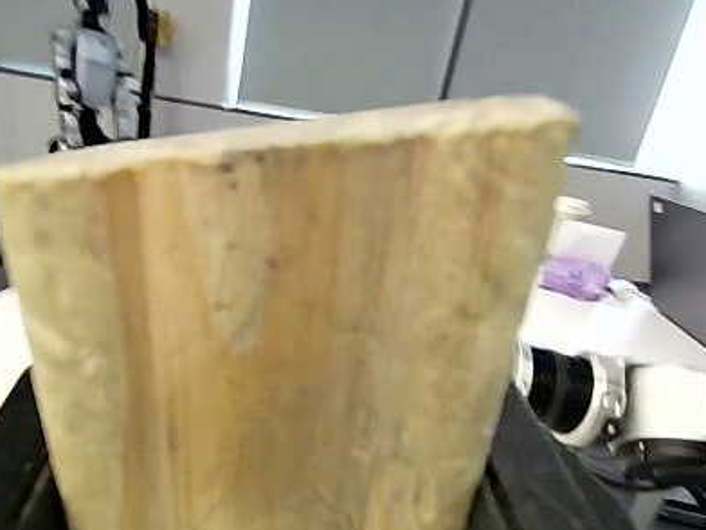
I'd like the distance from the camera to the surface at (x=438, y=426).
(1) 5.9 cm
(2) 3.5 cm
(1) 5.9 cm
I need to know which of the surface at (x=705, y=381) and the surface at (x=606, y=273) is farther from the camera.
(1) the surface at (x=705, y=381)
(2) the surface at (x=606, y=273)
(2) the surface at (x=606, y=273)
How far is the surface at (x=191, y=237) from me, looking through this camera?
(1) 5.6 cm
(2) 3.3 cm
(1) 5.6 cm
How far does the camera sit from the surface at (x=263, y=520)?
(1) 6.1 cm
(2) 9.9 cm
(1) 6.1 cm
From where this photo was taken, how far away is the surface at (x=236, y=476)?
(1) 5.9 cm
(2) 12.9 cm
(1) 5.9 cm
